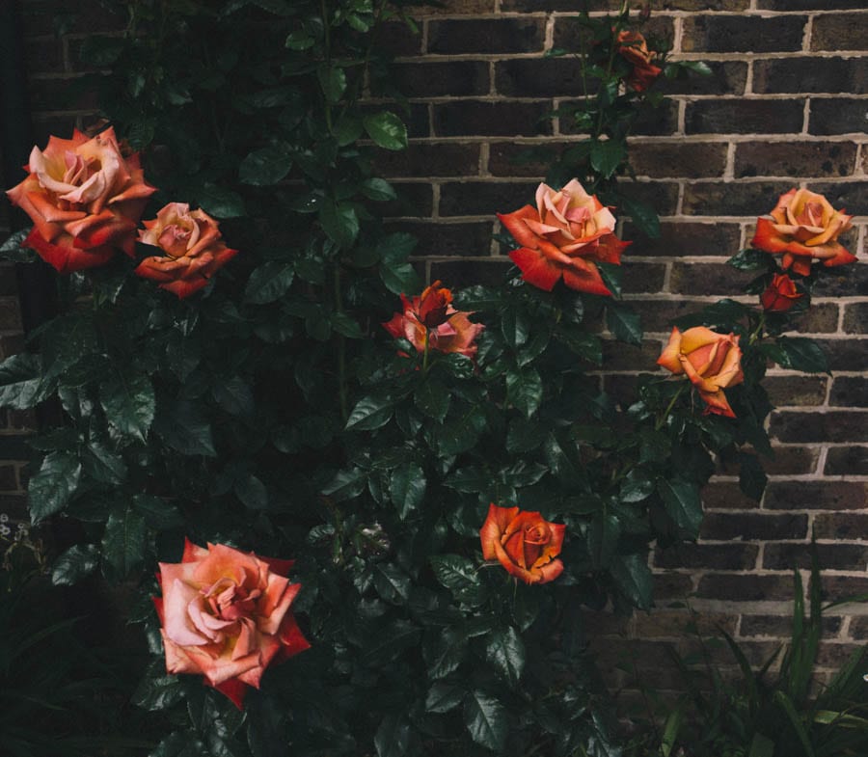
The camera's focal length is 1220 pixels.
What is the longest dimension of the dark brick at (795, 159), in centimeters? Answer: 22
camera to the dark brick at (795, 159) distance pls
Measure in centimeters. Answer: 220
